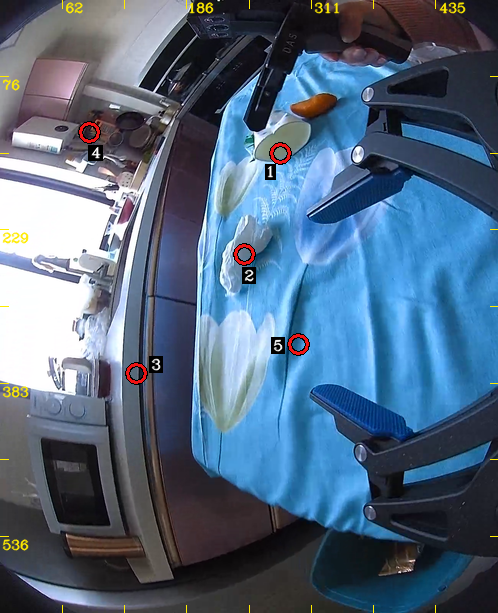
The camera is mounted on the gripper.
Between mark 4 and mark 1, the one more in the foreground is mark 1.
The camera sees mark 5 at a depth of 21.1 cm.
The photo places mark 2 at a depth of 27.7 cm.
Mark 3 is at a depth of 46.4 cm.
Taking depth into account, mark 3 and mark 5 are 40.5 cm apart.
